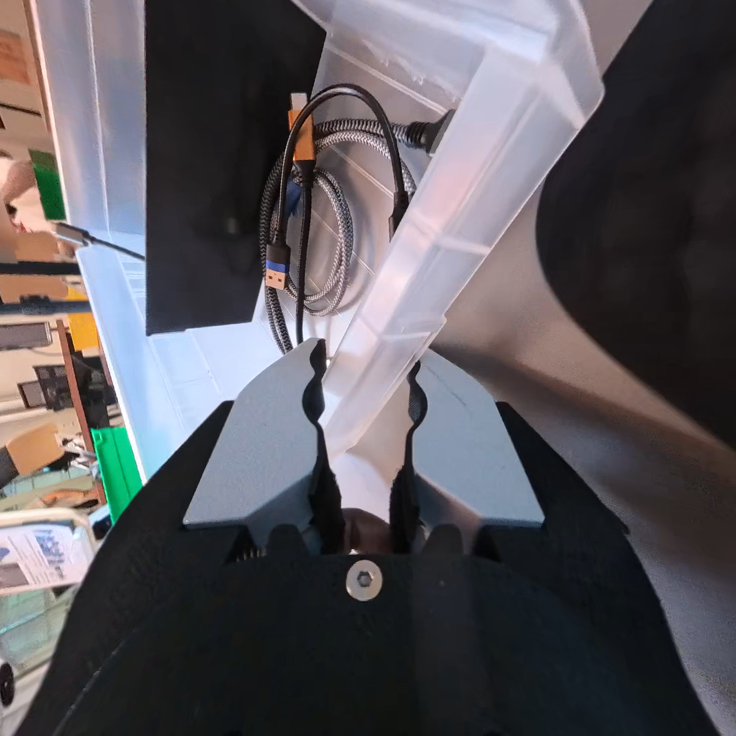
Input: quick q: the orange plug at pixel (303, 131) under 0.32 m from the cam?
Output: yes
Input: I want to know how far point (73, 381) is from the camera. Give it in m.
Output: 1.751 m
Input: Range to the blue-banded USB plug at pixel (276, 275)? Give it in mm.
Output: 186 mm
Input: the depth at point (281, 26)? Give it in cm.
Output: 13.3 cm
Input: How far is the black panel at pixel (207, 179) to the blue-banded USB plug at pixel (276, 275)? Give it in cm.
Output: 5.6 cm
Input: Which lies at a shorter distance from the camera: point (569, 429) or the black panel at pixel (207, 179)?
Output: point (569, 429)
